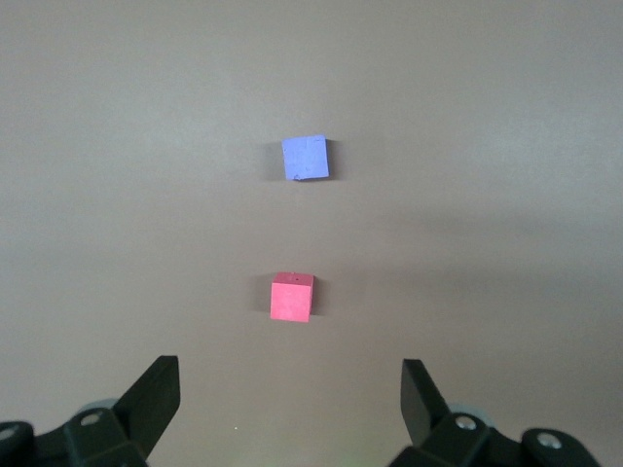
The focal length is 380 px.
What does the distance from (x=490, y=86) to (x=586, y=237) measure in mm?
284

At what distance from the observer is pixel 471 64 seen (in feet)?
1.829

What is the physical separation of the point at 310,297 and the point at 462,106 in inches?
14.62

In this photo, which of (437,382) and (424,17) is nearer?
(424,17)

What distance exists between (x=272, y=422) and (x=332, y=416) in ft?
0.362

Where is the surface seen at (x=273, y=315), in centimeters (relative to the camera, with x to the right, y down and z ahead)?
(-6.4, 12.1, 58.3)

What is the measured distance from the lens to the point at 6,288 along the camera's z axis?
0.662 metres

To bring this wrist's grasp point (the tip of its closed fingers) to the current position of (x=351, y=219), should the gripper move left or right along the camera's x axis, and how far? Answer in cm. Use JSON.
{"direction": "right", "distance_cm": 7.0}

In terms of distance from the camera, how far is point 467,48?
0.554 m

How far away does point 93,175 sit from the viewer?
2.029ft

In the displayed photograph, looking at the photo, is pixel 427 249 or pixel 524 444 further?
pixel 427 249

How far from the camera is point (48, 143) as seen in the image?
61.3cm

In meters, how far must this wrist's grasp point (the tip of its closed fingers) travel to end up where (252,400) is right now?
0.569

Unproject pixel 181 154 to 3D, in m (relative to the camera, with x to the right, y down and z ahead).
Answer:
(-0.214, -0.134, 0.604)

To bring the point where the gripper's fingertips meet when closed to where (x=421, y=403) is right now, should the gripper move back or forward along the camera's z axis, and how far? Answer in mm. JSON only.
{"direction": "back", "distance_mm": 43}

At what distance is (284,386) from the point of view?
0.666m

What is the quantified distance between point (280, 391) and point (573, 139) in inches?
24.73

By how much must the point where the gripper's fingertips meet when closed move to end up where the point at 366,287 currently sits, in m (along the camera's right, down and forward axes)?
(0.096, 0.020, 0.461)

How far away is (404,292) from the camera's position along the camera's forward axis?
62.4 cm

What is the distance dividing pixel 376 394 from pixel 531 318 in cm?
29.0

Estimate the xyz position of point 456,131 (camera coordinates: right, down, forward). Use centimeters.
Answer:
(21.7, -16.2, 57.5)

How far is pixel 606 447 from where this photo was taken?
65.1cm

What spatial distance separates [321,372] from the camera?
657mm

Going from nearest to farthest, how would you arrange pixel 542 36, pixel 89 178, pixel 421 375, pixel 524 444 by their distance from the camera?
pixel 524 444 < pixel 421 375 < pixel 542 36 < pixel 89 178

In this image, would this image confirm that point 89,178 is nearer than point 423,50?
No

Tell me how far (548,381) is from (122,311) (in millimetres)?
746

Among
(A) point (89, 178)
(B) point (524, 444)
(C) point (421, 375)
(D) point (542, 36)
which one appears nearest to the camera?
(B) point (524, 444)
